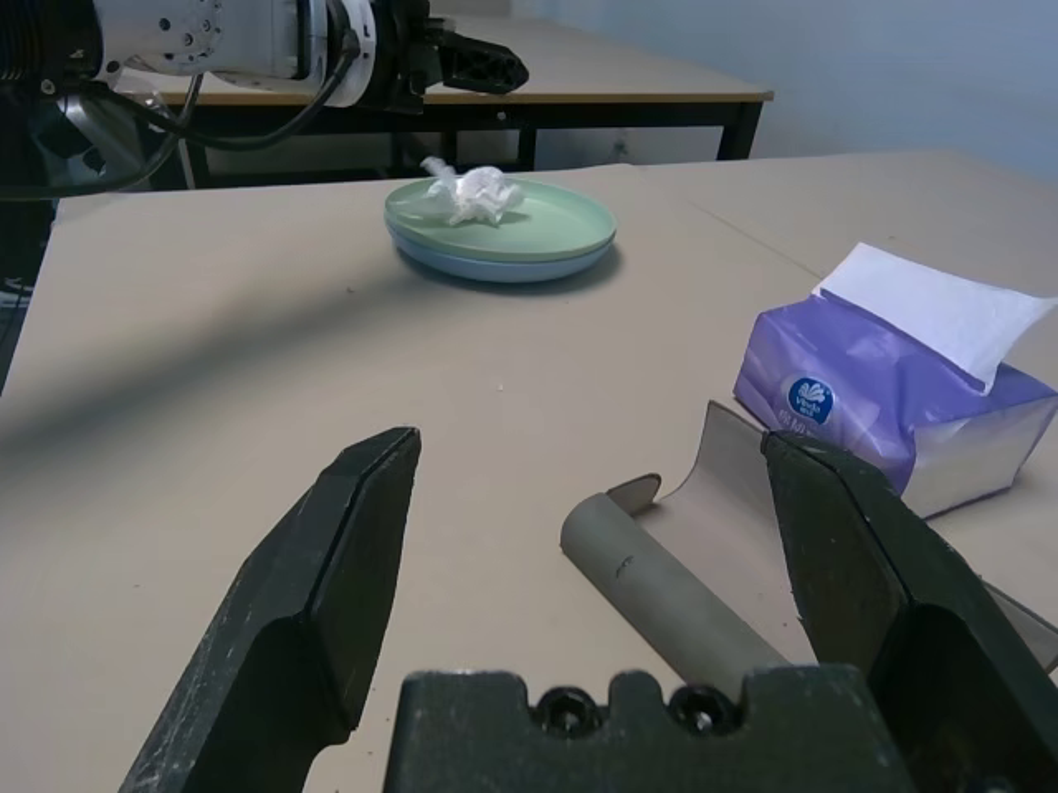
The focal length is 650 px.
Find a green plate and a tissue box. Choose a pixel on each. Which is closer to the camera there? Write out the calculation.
Green plate: at (556, 223), depth ≈ 56.2 cm
Tissue box: at (835, 375), depth ≈ 32.1 cm
Depths: 32.1 < 56.2
Answer: tissue box
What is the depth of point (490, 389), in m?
0.37
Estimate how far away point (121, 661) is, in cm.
21.4
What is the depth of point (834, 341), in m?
0.33
